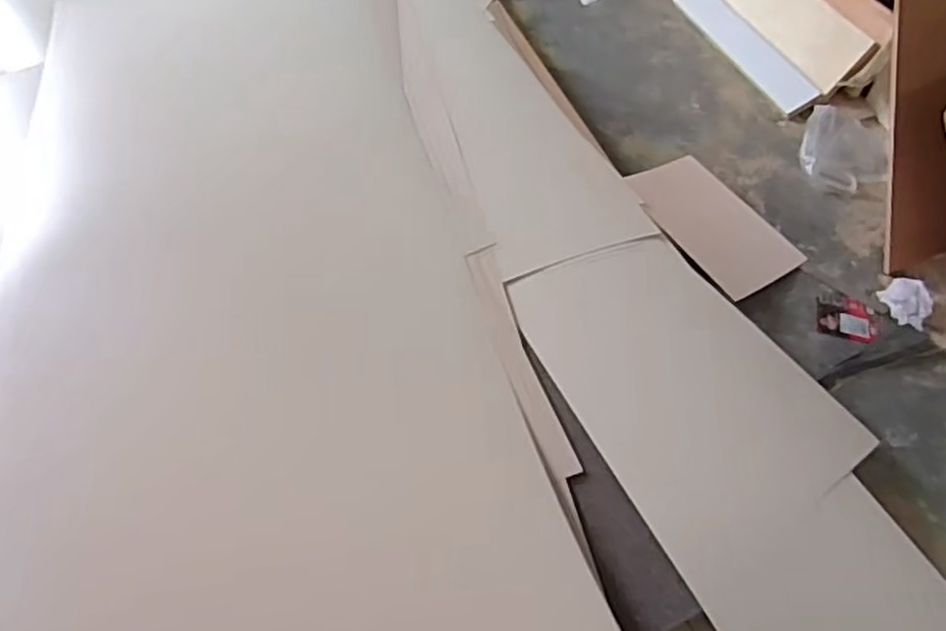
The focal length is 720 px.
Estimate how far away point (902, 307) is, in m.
1.129
